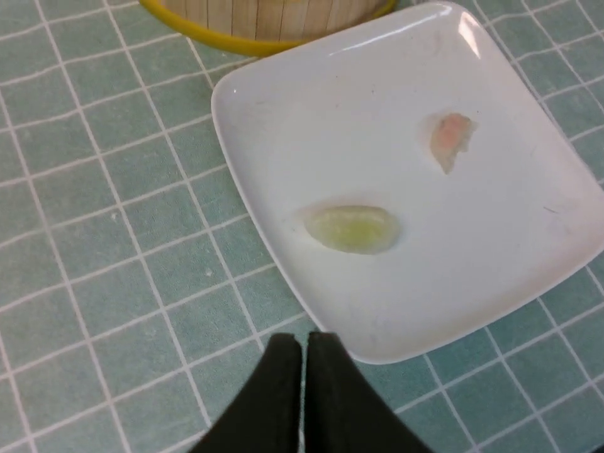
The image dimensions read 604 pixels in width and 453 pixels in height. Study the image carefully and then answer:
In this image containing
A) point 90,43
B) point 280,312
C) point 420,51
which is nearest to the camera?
point 280,312

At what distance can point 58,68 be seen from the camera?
0.414 meters

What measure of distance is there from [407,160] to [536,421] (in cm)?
19.7

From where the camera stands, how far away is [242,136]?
15.78 inches

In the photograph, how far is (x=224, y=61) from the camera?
0.437m

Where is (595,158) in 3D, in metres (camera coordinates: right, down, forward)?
(0.230, -0.054, 0.453)

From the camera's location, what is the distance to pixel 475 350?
378 mm

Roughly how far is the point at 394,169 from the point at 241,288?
0.144 meters

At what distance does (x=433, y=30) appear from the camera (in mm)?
460

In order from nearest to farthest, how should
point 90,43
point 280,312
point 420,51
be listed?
point 280,312
point 90,43
point 420,51

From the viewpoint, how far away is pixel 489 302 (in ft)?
1.280

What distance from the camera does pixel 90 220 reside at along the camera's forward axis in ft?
1.232

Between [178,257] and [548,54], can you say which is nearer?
[178,257]

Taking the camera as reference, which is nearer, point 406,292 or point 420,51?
point 406,292

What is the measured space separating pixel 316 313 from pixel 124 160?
0.559 feet

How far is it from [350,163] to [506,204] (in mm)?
119

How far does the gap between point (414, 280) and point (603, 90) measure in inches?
9.69

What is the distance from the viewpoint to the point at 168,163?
15.63 inches

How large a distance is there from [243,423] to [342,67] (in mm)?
395

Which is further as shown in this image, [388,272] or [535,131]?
[535,131]

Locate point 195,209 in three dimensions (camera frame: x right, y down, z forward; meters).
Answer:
(-0.073, -0.012, 0.389)

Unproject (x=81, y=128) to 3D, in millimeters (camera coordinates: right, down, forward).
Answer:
(-155, -69, 399)

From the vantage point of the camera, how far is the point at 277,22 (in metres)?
0.414
